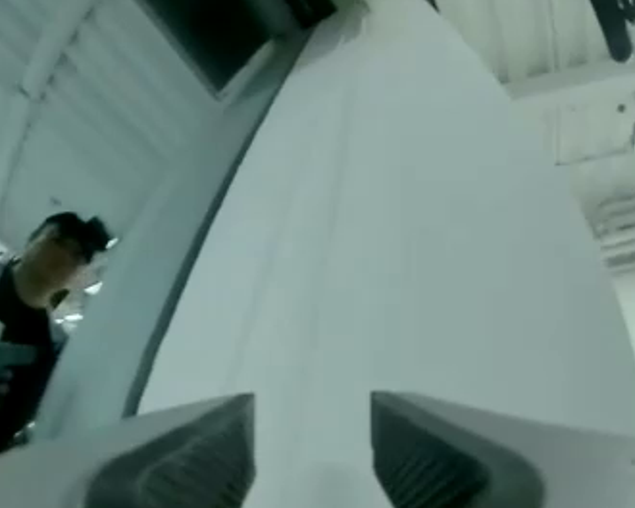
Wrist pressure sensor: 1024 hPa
Please estimate how far the spot at <447, 210> lies from the point at <151, 152>. (Unit: inches) Round it. Just the number.
Answer: 95
Pick the nearer of the point at <151, 152> and the spot at <447, 210>.
Answer: spot at <447, 210>
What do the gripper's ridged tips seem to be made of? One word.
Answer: Rubber
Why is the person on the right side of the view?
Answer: The person is actually on the left side of the view.
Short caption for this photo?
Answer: Gripper facing a plain white surface
How far away from the viewer does the point at <129, 89> sit, in inches? Round it. Just the number.
Answer: 62
Of the point at <283, 366> and the point at <501, 60>, which sits deeper in the scene?
Answer: point at <501, 60>
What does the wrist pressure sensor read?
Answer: The wrist pressure sensor reads 1024 hPa.
